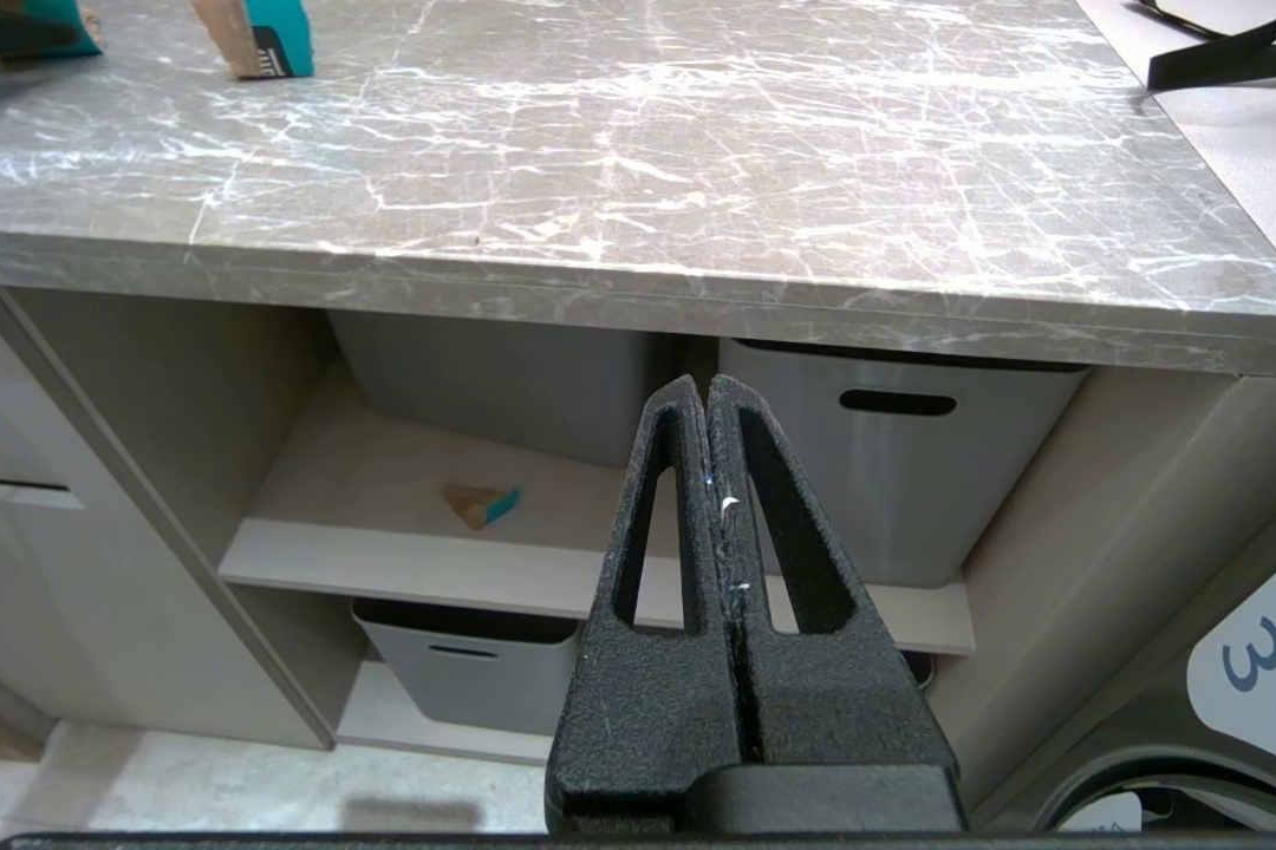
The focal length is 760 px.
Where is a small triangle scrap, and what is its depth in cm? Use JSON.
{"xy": [483, 504], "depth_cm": 78.7}
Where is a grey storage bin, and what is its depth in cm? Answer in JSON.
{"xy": [898, 471], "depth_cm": 58.3}
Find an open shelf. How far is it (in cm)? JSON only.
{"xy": [379, 550], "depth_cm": 75.2}
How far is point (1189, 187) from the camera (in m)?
0.409
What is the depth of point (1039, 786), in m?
0.663
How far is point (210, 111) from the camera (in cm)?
46.9
